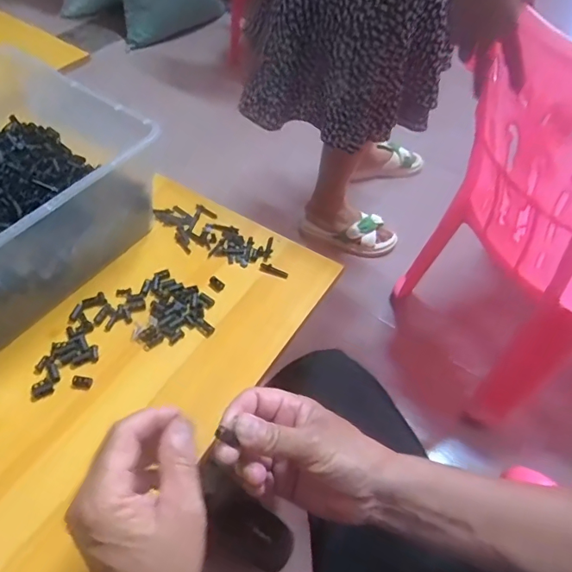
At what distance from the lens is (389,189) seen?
4.676 feet

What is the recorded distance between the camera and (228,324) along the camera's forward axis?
20.75 inches

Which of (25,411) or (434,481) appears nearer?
(434,481)

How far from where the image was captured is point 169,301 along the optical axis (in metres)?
0.54

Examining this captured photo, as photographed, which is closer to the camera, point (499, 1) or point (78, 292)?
point (78, 292)

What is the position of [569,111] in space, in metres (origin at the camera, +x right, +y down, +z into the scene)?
(0.313, -0.193, 0.537)

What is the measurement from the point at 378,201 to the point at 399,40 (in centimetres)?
73.2

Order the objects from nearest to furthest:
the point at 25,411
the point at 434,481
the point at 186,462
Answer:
the point at 186,462 < the point at 434,481 < the point at 25,411

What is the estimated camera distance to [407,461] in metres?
0.36

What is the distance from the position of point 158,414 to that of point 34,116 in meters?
0.51

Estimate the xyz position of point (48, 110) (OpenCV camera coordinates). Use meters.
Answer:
(-0.306, -0.225, 0.606)

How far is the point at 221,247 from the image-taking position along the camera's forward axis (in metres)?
0.59

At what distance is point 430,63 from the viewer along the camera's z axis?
0.79 meters

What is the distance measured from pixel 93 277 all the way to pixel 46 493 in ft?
0.78

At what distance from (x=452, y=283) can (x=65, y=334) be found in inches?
34.24

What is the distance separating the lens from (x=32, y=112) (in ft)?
2.07

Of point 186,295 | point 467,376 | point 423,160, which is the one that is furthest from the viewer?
point 423,160

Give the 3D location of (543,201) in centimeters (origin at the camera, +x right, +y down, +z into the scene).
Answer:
(35.9, -11.9, 68.3)

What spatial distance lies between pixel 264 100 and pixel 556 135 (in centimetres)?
46.1

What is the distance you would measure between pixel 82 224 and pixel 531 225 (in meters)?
0.63

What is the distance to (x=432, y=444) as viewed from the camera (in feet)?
3.35

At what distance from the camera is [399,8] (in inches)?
27.13

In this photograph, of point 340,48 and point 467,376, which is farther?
point 467,376
